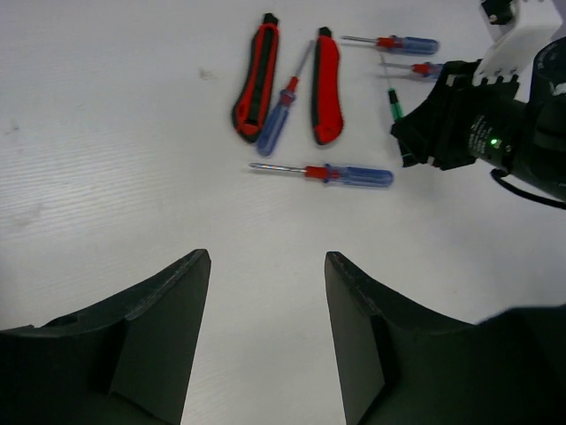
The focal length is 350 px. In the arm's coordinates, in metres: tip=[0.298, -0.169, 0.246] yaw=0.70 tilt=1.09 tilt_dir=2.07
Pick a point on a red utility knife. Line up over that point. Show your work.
Red utility knife: at (327, 119)
Where the gripper would land: (196, 268)
Offset right in the picture ≈ 0.140 m
Offset up in the picture ≈ 0.174 m
Picture right, in the arm's axes = (cos(yaw), sin(yaw)) = (cos(0.70), sin(0.70)) = (0.765, 0.644)
Picture up, in the arm's axes = (-sin(yaw), cos(yaw)) = (-0.644, 0.765)
Move = offset right * picture right + offset up * picture up = 0.140 * (0.765, 0.644) + 0.174 * (-0.644, 0.765) = (-0.005, 0.223) m
Goal = tip + move = (0.298, -0.169) + (-0.005, 0.223) = (0.293, 0.054) m
Distance to move = sqrt((-0.005)^2 + 0.223^2) = 0.223 m
Lined up already (within 0.02 m)? 0.223 >= 0.02, so no
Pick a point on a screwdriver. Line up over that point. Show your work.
Screwdriver: at (352, 176)
Where the gripper would land: (196, 268)
Offset right in the picture ≈ 0.175 m
Offset up in the picture ≈ 0.110 m
Picture right, in the arm's axes = (cos(yaw), sin(yaw)) = (cos(0.70), sin(0.70)) = (0.765, 0.644)
Picture up, in the arm's axes = (-sin(yaw), cos(yaw)) = (-0.644, 0.765)
Move = offset right * picture right + offset up * picture up = 0.175 * (0.765, 0.644) + 0.110 * (-0.644, 0.765) = (0.063, 0.197) m
Goal = tip + move = (0.298, -0.169) + (0.063, 0.197) = (0.361, 0.028) m
Distance to move = sqrt(0.063^2 + 0.197^2) = 0.207 m
Lined up already (within 0.02 m)? 0.207 >= 0.02, so no
